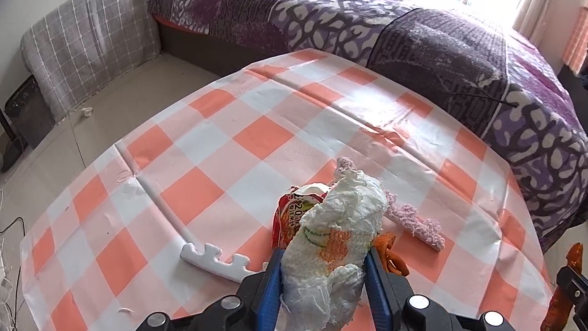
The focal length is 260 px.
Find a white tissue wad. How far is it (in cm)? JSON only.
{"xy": [324, 257], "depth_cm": 10.1}
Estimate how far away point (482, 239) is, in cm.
25.0
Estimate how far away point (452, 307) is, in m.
0.208
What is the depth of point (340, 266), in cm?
9.9
